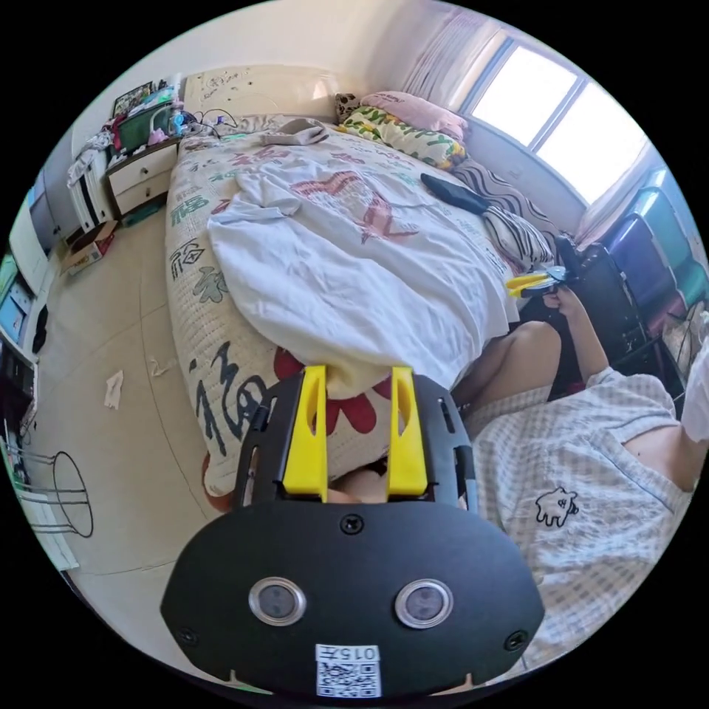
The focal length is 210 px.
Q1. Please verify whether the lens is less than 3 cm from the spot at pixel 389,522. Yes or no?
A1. no

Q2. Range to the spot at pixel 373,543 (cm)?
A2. 4.1 cm

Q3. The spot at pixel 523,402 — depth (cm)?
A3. 42.7 cm

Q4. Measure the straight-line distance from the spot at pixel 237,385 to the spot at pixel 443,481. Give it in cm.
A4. 18.4 cm

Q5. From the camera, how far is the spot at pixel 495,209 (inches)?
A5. 23.0 in

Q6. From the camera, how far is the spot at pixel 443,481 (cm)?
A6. 6.0 cm

